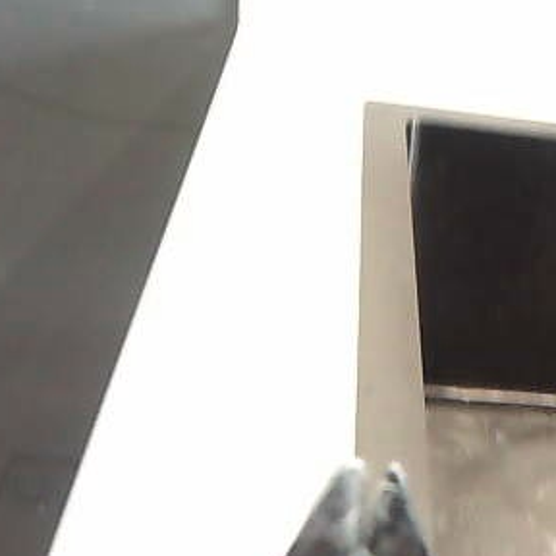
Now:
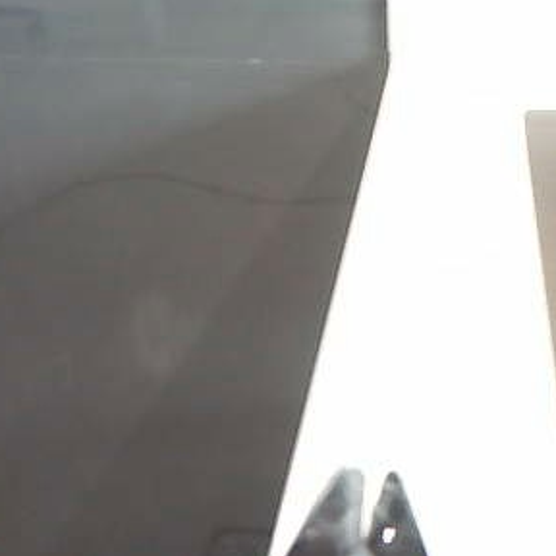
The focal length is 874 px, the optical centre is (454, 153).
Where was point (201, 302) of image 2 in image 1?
[18, 242]
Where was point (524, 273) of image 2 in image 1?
[340, 277]
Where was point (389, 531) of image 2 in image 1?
on the gripper
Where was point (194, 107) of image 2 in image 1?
[23, 42]
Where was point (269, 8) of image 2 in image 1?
out of view
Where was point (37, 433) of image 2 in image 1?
out of view
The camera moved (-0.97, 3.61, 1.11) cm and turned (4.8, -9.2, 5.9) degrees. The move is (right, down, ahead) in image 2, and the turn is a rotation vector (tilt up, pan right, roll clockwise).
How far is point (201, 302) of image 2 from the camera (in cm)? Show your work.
Match in image 1: (18, 242)
Lens distortion: small
With the camera's turn undone = (18, 242) rotated by (-4.8, 9.2, -5.9) degrees = (191, 344)
Shift in y = 344 − 302 = 42 px
Pixels from centre = 344 − 153 = 191 px
Depth = (focal length × move down − pixels from centre × move ahead) ÷ shift = (874 × 3.61 − 191 × 1.11) ÷ 42 = (3155.14 − 212.01) ÷ 42 = 2943.13 ÷ 42 = 70.1 cm
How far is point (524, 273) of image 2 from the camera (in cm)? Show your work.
Match in image 1: (340, 277)
Lens distortion: small
With the camera's turn undone = (340, 277) rotated by (-4.8, 9.2, -5.9) degrees = (497, 356)
Shift in y = 356 − 273 = 83 px
Pixels from centre = 356 − 153 = 203 px
Depth = (focal length × move down − pixels from centre × move ahead) ÷ shift = (874 × 3.61 − 203 × 1.11) ÷ 83 = (3155.14 − 225.33) ÷ 83 = 2929.81 ÷ 83 = 35.3 cm
